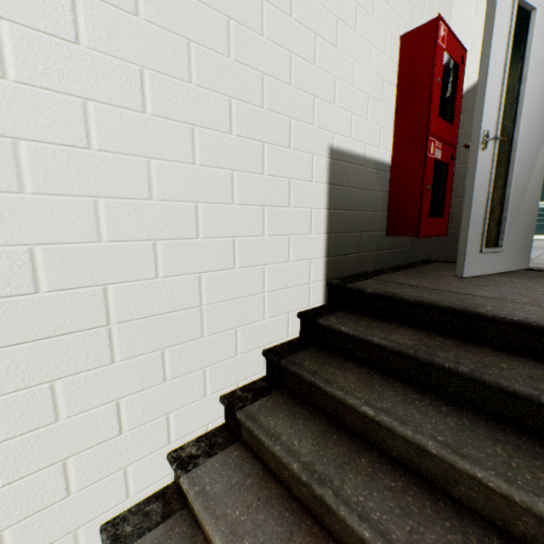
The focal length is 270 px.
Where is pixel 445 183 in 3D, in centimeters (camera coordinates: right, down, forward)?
(158, -81, 248)

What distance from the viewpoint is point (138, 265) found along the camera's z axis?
3.74ft

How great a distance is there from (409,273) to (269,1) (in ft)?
6.60

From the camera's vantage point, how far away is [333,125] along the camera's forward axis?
1811 millimetres

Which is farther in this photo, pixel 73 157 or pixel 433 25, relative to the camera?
pixel 433 25

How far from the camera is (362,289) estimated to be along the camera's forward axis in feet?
5.78

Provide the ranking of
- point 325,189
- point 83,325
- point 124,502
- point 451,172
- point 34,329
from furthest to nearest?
point 451,172, point 325,189, point 124,502, point 83,325, point 34,329

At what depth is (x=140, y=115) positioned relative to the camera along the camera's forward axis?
1.07 m

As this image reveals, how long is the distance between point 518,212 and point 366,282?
1.51m

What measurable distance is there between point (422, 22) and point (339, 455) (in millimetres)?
3354

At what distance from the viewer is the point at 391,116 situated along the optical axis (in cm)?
226

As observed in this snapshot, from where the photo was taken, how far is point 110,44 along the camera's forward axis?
98cm

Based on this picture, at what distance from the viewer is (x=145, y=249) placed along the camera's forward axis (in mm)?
1150

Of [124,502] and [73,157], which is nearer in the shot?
[73,157]

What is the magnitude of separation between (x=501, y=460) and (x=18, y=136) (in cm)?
187

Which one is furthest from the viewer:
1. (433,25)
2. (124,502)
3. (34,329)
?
(433,25)

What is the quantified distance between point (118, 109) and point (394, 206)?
2124 millimetres

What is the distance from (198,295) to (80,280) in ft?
1.59

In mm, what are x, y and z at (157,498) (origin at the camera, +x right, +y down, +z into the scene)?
(-543, 1076, 1292)

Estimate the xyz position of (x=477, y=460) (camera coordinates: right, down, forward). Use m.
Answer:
(0.67, 0.61, 0.89)

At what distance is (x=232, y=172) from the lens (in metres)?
1.37

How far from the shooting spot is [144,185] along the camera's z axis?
43.8 inches
